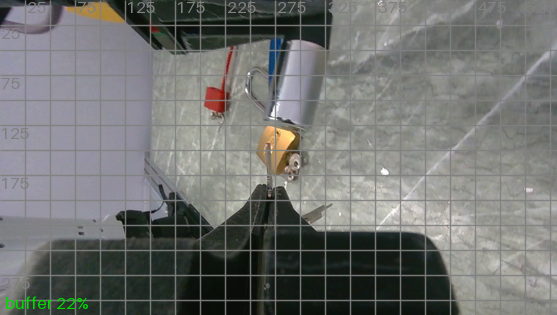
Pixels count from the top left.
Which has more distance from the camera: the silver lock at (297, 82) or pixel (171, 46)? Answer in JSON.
{"estimate": "pixel (171, 46)"}

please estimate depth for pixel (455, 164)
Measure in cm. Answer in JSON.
{"estimate_cm": 20.9}

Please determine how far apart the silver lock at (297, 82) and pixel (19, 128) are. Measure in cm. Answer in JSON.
{"estimate_cm": 69.8}

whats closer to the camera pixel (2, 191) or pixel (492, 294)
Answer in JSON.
{"estimate": "pixel (492, 294)"}

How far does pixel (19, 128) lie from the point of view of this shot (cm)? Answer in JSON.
{"estimate_cm": 57.1}

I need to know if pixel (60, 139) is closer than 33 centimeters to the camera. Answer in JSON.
{"estimate": false}

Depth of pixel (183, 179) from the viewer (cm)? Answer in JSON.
{"estimate_cm": 58.8}

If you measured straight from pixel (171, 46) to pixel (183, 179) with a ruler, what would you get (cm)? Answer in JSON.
{"estimate_cm": 46.4}

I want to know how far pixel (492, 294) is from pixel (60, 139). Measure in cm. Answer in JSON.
{"estimate_cm": 77.9}

